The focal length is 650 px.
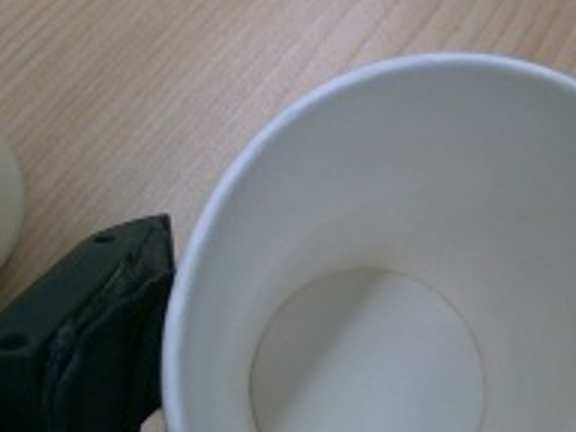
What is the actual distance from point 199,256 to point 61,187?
3.53 inches

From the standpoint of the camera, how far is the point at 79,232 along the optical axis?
0.15m

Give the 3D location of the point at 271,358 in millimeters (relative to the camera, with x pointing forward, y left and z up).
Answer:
(142, 3, -31)

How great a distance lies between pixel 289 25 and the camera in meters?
0.17

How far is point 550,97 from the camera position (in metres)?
0.08

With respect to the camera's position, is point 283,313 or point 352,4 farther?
point 352,4

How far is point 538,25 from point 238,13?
83 mm

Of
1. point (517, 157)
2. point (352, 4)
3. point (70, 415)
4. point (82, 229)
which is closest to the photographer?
point (70, 415)

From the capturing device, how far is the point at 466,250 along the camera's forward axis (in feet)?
0.39

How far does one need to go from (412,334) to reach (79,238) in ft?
0.25

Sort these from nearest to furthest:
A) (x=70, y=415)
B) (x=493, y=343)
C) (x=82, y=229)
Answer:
(x=70, y=415) → (x=493, y=343) → (x=82, y=229)

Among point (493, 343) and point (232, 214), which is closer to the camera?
point (232, 214)

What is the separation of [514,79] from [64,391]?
0.216 ft

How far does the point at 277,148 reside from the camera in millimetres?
86

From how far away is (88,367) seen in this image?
71 millimetres

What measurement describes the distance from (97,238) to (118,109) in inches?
3.15

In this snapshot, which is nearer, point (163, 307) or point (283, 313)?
point (163, 307)

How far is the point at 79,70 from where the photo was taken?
0.545 ft

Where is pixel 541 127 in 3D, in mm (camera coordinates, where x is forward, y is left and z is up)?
(89, -36, 13)

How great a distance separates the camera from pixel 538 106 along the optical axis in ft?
0.28

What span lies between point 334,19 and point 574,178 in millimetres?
100

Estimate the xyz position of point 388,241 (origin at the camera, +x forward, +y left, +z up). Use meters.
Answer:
(0.129, -0.020, -0.005)

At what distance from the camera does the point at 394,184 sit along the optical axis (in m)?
0.11
